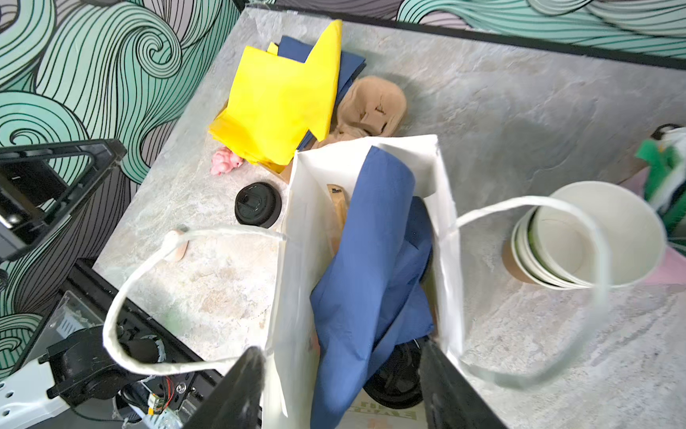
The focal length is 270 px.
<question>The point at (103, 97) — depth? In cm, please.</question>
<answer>55 centimetres.</answer>
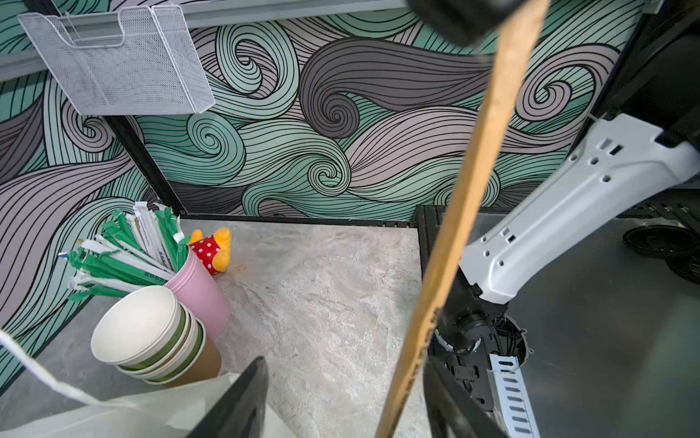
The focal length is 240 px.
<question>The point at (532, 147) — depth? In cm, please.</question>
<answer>50 centimetres.</answer>
